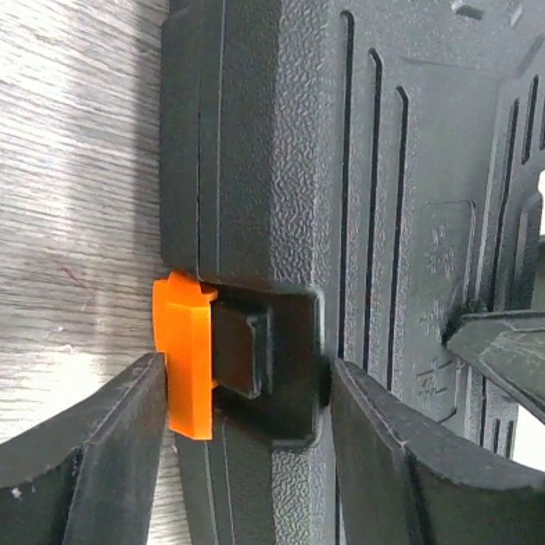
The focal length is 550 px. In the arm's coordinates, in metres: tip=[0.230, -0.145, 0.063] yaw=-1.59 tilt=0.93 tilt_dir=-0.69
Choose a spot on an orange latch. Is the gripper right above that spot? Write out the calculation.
Orange latch: at (180, 300)
Spot straight below the gripper: (246, 367)
Error right in the image ≈ -0.013 m
Error up in the image ≈ 0.019 m
Image right, in the arm's axes = (cos(yaw), sin(yaw)) = (cos(-1.59), sin(-1.59)) = (-0.019, -1.000)
Image up, in the arm's axes = (-sin(yaw), cos(yaw)) = (1.000, -0.019)
Move = error right × image right + error up × image up = -0.013 × (-0.019, -1.000) + 0.019 × (1.000, -0.019) = (0.019, 0.013) m
Goal = tip + move = (0.230, -0.145) + (0.019, 0.013) = (0.249, -0.132) m
Distance to move = √(0.019² + 0.013²) = 0.023 m
Lined up (within 0.02 m)? 0.023 ≥ 0.02, so no
